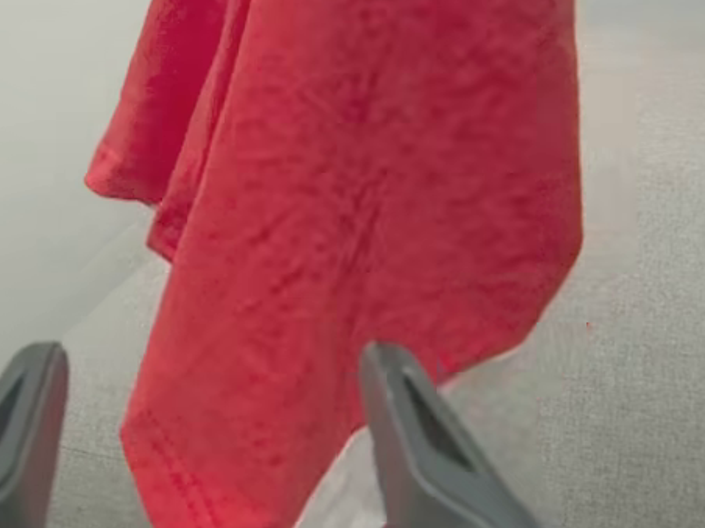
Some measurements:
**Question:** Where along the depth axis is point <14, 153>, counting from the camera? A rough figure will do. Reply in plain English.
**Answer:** Around 0.80m.

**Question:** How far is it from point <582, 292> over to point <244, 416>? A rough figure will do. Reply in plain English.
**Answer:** It comes to 0.26m.

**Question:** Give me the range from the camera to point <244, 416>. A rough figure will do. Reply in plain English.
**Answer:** The camera is 0.21m from point <244, 416>.

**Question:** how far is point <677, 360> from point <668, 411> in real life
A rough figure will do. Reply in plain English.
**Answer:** approx 0.03m

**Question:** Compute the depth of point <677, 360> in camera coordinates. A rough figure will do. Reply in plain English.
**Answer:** 0.37m, roughly.

